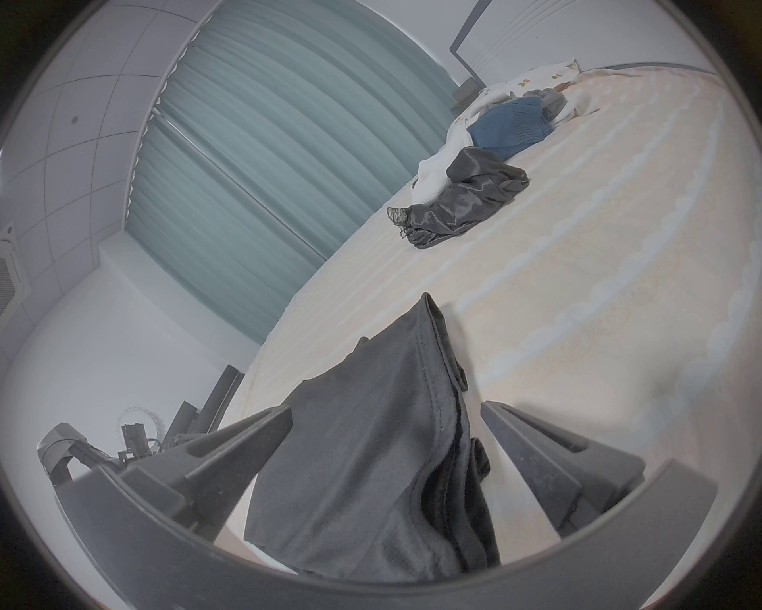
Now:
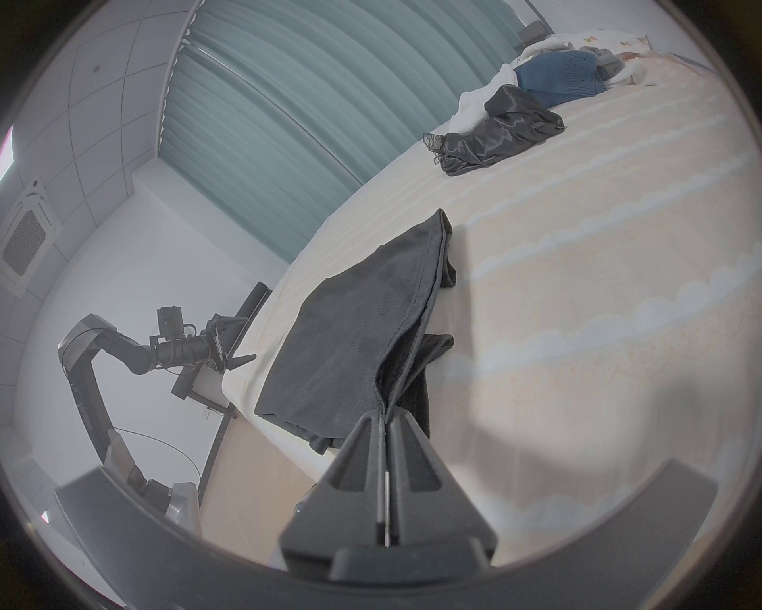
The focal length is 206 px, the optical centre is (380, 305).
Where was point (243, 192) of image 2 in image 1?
[208, 271]
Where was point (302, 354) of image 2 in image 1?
[292, 482]
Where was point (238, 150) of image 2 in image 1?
[202, 229]
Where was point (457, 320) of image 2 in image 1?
[487, 440]
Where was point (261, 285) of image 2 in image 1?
[231, 369]
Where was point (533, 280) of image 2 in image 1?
[565, 375]
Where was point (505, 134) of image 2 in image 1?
[473, 198]
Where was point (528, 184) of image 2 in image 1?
[515, 251]
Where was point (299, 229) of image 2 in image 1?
[266, 307]
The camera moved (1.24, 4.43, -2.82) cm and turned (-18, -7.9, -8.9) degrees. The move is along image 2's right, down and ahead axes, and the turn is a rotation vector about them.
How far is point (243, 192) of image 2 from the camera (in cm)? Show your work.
Match in image 1: (208, 271)
Lens distortion: too large to triangulate
Depth by eye ≈ 185.5 cm
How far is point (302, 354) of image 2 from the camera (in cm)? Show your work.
Match in image 1: (292, 482)
Lens distortion: too large to triangulate
Depth by eye ≈ 24.6 cm
